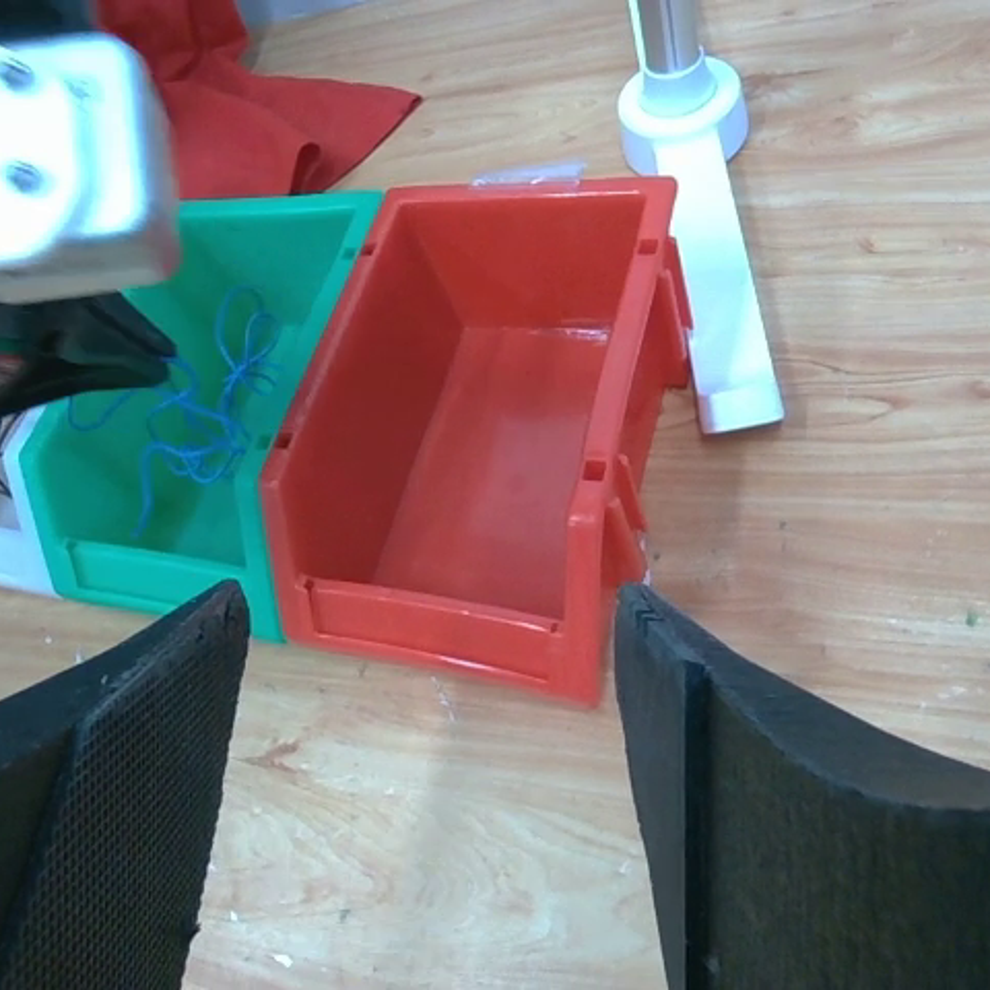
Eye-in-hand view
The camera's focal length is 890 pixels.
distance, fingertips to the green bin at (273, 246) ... 295 millimetres
